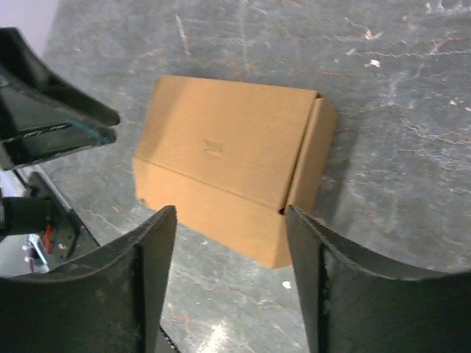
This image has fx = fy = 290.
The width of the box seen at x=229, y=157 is 0.181 m.
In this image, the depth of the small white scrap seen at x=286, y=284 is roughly 0.260 m.
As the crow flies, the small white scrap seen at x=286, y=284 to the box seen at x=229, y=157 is 0.126 m.
